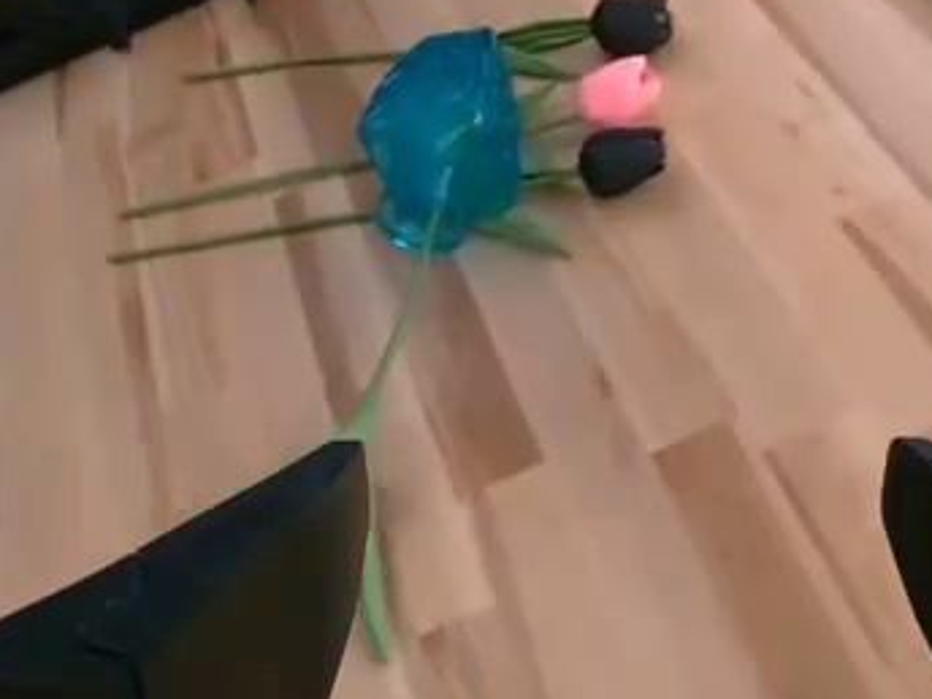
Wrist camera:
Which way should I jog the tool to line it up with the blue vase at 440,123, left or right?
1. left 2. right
1
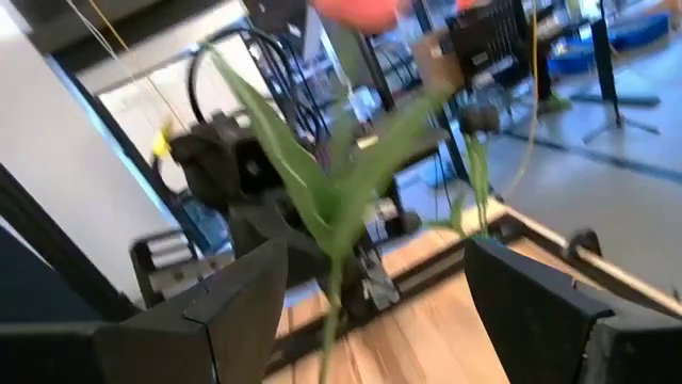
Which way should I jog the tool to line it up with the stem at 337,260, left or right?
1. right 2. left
2
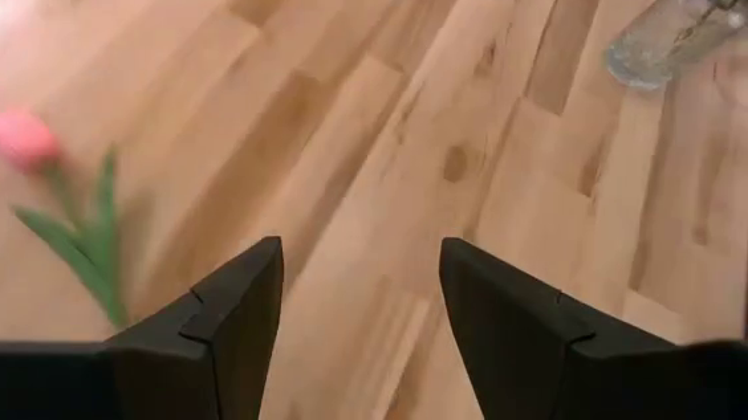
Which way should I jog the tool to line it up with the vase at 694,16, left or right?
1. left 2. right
2
